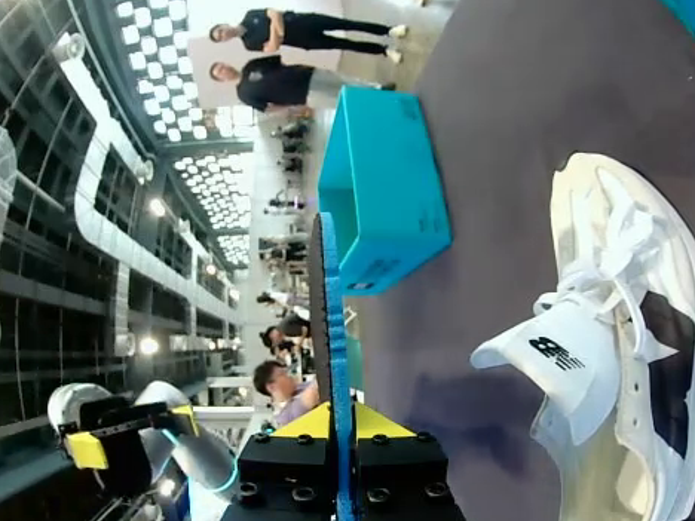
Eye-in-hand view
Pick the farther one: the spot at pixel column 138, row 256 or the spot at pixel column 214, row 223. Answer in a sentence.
Between the spot at pixel column 138, row 256 and the spot at pixel column 214, row 223, the greater distance from the camera belongs to the spot at pixel column 214, row 223.
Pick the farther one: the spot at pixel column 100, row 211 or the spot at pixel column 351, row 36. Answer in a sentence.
Between the spot at pixel column 100, row 211 and the spot at pixel column 351, row 36, the greater distance from the camera belongs to the spot at pixel column 100, row 211.
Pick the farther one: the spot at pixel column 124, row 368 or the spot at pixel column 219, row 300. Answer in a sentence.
Between the spot at pixel column 124, row 368 and the spot at pixel column 219, row 300, the greater distance from the camera belongs to the spot at pixel column 219, row 300.
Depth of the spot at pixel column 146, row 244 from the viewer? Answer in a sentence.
From the viewpoint of this photo, the spot at pixel column 146, row 244 is 5.65 meters away.
